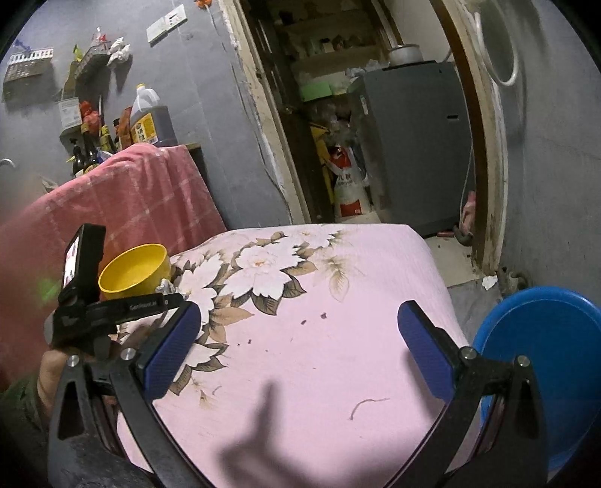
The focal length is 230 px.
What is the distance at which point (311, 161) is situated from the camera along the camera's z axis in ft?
4.63

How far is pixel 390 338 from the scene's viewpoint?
146 mm

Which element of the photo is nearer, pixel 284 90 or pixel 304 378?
pixel 304 378

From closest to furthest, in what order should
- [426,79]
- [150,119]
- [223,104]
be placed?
[150,119]
[223,104]
[426,79]

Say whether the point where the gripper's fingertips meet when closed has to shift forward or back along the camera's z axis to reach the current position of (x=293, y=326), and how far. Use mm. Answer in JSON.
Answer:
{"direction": "forward", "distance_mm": 62}

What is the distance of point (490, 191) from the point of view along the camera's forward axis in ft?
1.91

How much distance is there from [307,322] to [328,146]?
1500mm

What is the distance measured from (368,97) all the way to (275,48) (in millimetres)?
819

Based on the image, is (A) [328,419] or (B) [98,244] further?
(B) [98,244]

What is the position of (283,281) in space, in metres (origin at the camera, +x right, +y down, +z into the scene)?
(-0.014, 0.046, 0.242)

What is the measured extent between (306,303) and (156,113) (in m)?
0.62

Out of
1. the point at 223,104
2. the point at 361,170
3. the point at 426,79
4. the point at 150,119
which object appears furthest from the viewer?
the point at 361,170

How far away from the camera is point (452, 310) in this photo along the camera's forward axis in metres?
0.16

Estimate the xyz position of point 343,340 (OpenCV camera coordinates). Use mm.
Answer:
(35, 76, 159)

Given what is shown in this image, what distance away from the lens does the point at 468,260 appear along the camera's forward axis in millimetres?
817

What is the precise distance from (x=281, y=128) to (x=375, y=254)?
53.3 cm

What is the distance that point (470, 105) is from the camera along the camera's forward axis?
522 mm

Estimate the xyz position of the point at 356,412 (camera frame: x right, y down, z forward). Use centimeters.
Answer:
(3.6, 10.5, 10.7)

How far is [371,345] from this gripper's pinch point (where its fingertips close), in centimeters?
6.8

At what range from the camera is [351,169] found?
4.849ft

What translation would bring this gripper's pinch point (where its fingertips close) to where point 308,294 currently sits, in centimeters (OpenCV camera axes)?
(1.1, 1.7, 8.5)

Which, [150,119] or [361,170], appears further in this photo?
[361,170]

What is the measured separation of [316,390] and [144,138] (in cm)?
67.5

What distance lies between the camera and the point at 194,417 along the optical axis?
0.13m

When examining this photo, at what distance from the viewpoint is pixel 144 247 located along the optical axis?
36.1 centimetres

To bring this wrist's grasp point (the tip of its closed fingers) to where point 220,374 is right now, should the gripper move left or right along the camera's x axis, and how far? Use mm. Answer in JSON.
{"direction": "left", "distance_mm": 68}

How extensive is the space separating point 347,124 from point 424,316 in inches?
59.87
